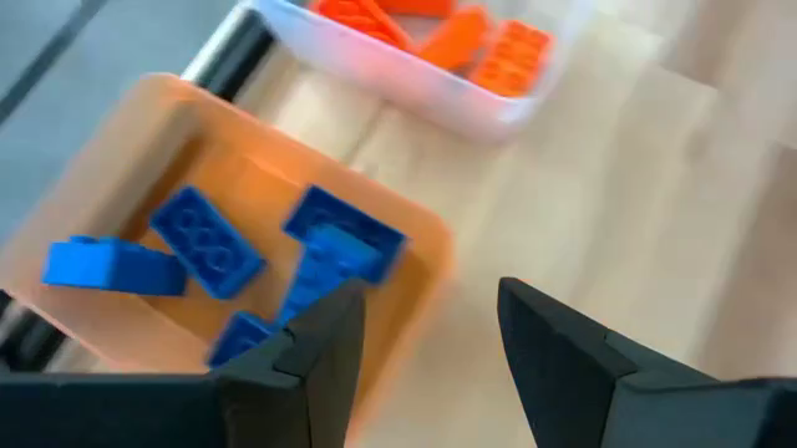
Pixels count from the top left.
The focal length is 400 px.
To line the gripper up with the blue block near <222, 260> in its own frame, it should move 4.3 inches to the left and 1.5 inches down.
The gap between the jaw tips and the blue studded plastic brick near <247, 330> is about 5.6 inches.
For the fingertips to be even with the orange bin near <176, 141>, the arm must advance 5.9 inches.
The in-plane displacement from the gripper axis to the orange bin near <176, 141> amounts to 5.8 inches to the left and 0.8 inches up.
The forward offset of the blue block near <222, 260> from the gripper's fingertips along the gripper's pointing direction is 4.2 inches.
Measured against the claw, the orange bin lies left.
